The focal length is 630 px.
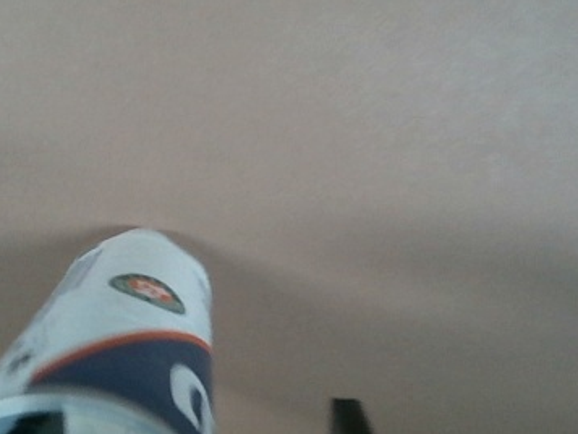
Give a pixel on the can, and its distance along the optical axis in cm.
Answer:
(119, 416), 14.2 cm

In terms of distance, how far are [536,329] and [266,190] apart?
0.180 metres

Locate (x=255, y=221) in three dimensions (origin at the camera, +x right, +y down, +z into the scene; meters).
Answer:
(-0.019, 0.002, 0.341)

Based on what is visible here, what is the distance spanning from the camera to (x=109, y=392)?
0.146m

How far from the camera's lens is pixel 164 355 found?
17.4 centimetres

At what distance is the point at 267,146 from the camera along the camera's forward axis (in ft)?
1.103

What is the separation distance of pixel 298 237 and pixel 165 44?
0.124 meters

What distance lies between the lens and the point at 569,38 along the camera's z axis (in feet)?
1.163

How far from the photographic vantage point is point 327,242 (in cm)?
35.0

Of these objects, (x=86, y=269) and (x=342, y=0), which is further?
(x=342, y=0)

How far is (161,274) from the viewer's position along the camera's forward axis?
0.245 metres

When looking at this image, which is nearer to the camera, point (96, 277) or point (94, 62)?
point (96, 277)

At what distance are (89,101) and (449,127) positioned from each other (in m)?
0.194

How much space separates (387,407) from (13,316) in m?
0.218

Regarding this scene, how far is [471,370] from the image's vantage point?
0.376m

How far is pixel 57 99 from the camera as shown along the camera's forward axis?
1.030 ft

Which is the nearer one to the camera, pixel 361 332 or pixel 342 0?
pixel 342 0

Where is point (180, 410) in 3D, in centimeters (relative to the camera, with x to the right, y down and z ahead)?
(-2.7, 4.8, 15.5)
